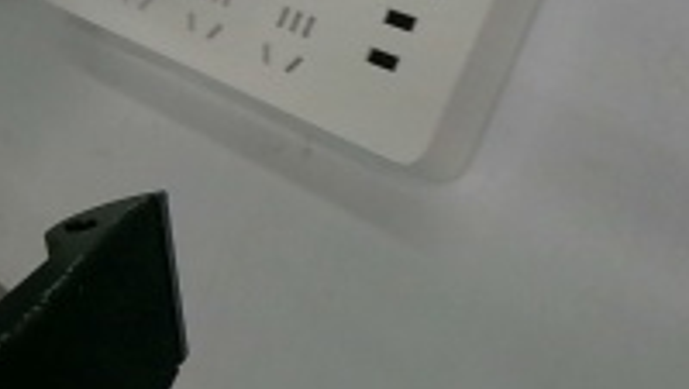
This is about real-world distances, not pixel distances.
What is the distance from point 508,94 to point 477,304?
0.233ft

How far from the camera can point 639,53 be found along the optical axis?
22.6 centimetres

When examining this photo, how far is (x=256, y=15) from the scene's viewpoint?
0.908 feet

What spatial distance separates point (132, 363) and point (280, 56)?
190 millimetres

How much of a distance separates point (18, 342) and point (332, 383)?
0.679 feet

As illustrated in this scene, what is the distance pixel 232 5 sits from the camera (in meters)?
0.28

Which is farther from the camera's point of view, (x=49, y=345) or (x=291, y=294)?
(x=291, y=294)

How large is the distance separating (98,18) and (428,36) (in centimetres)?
15.8

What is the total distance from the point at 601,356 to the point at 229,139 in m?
0.17

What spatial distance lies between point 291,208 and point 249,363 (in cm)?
6.0

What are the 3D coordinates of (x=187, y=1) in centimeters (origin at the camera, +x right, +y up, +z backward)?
(-6.0, 7.5, -29.8)

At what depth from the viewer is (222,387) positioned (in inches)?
11.62

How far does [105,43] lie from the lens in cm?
36.5

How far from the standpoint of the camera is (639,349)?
213mm

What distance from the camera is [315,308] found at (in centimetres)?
27.7

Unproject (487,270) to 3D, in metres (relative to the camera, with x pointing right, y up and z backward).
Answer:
(0.047, -0.025, -0.243)

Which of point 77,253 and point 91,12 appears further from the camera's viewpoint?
point 91,12

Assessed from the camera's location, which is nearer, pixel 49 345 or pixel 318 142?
pixel 49 345

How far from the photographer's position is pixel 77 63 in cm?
37.3

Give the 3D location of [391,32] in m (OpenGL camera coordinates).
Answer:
(0.016, 0.053, -0.244)

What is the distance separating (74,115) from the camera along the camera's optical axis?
368 mm

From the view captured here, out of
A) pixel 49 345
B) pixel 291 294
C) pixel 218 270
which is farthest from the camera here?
pixel 218 270

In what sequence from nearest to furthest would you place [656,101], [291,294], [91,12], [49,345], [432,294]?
1. [49,345]
2. [656,101]
3. [432,294]
4. [291,294]
5. [91,12]
